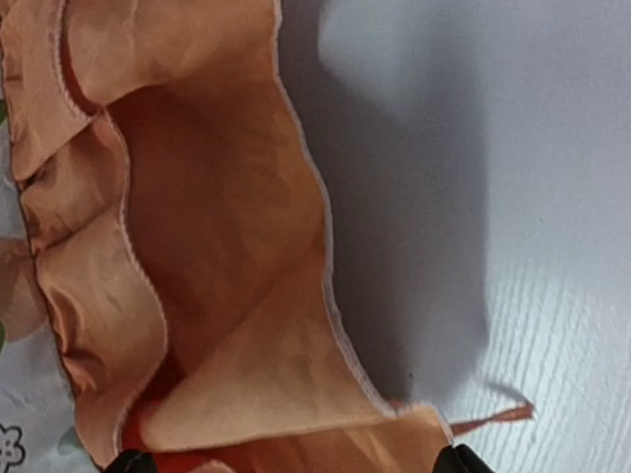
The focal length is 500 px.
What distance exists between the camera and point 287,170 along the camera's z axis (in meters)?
0.182

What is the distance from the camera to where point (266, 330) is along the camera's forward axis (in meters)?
0.157

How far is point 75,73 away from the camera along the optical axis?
164mm

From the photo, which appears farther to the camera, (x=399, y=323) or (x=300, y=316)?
(x=399, y=323)

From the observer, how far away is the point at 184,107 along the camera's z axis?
0.598 ft

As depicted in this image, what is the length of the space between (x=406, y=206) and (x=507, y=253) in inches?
1.93

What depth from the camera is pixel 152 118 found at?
178 millimetres

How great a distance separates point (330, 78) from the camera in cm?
22.7

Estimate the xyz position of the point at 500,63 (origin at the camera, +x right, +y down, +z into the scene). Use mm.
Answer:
(77, -71, 190)

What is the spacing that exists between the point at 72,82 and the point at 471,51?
0.160m

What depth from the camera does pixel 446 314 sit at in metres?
0.220

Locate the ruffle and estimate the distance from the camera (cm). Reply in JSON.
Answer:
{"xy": [208, 247], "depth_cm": 17.7}

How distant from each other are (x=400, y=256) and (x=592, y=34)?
0.128 m

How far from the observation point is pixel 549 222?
0.630ft

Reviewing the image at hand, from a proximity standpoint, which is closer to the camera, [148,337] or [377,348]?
[148,337]

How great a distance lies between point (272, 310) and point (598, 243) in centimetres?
13.3

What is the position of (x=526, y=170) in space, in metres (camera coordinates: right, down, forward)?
(0.087, -0.027, 0.193)
